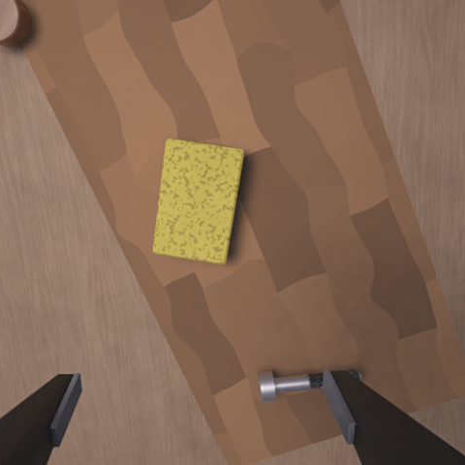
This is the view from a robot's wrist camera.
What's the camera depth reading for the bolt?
43.0 cm
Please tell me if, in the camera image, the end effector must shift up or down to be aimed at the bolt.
down
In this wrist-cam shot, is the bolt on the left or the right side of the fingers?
right
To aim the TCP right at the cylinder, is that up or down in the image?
up
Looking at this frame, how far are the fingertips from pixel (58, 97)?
35.6 cm
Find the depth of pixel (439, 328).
42.8 cm
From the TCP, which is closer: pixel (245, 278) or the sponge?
the sponge
